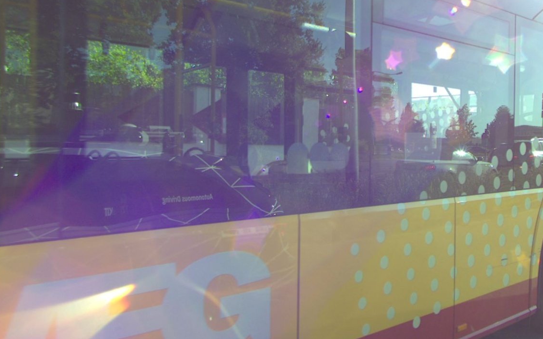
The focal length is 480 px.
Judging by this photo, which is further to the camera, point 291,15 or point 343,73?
point 343,73

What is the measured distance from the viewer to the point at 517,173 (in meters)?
3.14

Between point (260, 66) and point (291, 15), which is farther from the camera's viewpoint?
point (291, 15)

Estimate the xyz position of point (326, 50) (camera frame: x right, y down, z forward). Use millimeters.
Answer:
(560, -1174, 4753)

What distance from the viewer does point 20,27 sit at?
12.1 ft

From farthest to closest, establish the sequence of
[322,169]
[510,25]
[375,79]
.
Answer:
[322,169] → [510,25] → [375,79]

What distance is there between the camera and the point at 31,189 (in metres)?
3.79

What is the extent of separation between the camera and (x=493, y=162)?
3.26 metres

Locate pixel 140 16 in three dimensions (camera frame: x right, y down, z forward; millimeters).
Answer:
(-1031, -1172, 3737)

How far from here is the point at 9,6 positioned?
290 cm

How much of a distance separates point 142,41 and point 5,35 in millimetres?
1058

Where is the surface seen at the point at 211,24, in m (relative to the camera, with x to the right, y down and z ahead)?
(-0.51, -1.21, 4.04)

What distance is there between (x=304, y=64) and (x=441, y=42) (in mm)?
1846

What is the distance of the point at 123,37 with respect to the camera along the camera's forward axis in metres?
4.06

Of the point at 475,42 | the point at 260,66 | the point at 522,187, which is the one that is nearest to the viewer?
the point at 260,66

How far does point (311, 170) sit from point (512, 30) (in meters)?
2.53

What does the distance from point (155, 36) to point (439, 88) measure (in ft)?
15.7

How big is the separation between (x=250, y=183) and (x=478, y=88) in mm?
4152

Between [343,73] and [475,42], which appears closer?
[475,42]

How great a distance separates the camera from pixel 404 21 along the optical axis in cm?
248

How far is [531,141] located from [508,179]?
68 cm

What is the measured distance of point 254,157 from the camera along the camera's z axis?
87.3 inches

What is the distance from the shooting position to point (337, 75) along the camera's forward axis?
471 centimetres
